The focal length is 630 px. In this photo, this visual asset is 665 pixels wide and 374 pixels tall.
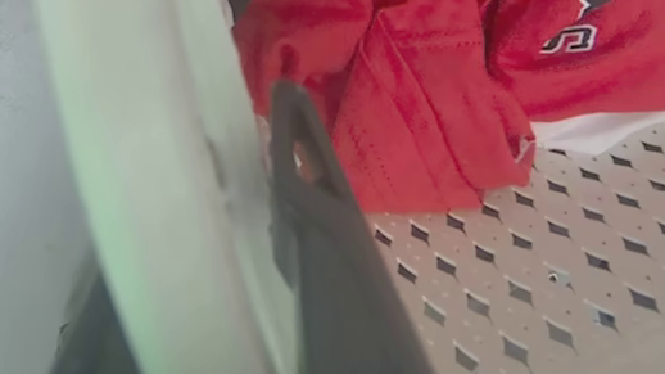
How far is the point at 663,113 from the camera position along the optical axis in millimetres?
279

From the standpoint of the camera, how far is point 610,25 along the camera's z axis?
258 mm

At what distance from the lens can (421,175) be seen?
0.825 ft

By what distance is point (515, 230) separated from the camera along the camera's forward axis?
0.253 metres

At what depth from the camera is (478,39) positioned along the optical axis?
246 mm

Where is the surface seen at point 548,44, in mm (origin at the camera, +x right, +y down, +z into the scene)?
(86, -57, 257)

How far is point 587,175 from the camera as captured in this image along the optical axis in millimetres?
273

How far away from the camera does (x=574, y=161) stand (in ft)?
0.904

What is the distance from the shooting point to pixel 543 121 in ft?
0.893

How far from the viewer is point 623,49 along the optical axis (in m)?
0.259

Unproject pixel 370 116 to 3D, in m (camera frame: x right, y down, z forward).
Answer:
(0.014, -0.027, 0.238)

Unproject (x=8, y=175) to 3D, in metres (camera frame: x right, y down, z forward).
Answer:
(-0.244, -0.006, 0.457)
